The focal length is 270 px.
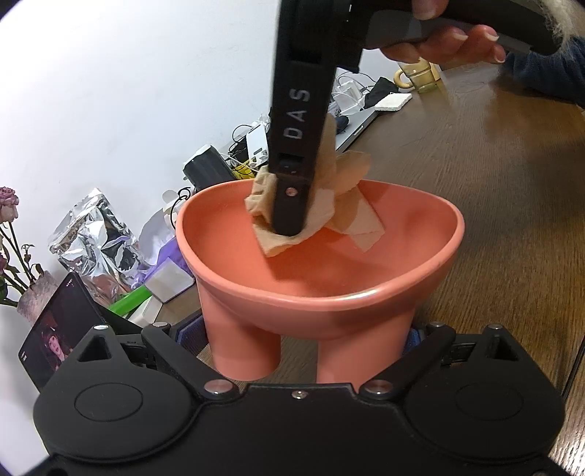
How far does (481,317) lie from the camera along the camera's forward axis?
13.6 centimetres

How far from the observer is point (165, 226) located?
0.627 metres

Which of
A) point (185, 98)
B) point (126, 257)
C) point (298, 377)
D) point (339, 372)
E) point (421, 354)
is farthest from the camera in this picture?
point (185, 98)

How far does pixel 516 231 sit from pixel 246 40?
3.544 feet

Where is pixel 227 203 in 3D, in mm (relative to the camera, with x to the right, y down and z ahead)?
(-46, -24, 169)

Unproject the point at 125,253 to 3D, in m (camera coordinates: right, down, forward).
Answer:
(-0.457, 0.034, 0.620)

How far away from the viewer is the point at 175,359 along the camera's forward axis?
0.246ft

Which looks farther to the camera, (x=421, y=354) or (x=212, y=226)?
(x=212, y=226)

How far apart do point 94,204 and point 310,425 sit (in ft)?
2.512

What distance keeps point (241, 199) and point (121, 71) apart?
877 mm

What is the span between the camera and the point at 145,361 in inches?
3.51

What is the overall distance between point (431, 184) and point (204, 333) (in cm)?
26.0

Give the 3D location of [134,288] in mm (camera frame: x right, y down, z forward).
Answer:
(-431, 124, 617)

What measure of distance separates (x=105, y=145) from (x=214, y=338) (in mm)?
846

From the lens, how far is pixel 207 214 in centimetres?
15.4

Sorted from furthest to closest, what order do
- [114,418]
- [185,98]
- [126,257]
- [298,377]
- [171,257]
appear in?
1. [185,98]
2. [126,257]
3. [171,257]
4. [298,377]
5. [114,418]

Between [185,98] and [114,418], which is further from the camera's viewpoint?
[185,98]

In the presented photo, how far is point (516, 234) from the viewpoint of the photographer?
159 millimetres

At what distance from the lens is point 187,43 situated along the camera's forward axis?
721 mm

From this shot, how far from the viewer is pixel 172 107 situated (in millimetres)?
743

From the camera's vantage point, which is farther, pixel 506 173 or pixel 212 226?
pixel 506 173

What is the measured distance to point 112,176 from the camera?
2.228 feet

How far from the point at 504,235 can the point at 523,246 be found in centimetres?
2.1
